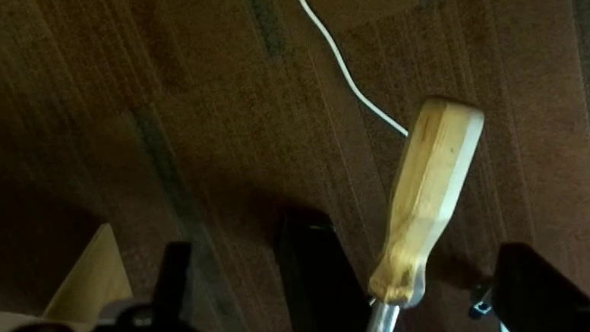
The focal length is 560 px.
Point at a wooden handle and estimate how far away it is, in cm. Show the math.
Location: (435, 161)
Edges: (387, 301), (455, 102)
Size in the image = sqrt((455 - 387)^2 + (301 - 102)^2) = 210 px
Actual size: about 12.1 cm
Depth = focal length * actual size / size in the image = 560 * 12.1 / 210 = 32.3 cm
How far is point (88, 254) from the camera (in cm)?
104.6
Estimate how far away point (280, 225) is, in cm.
123.0
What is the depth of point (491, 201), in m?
1.245
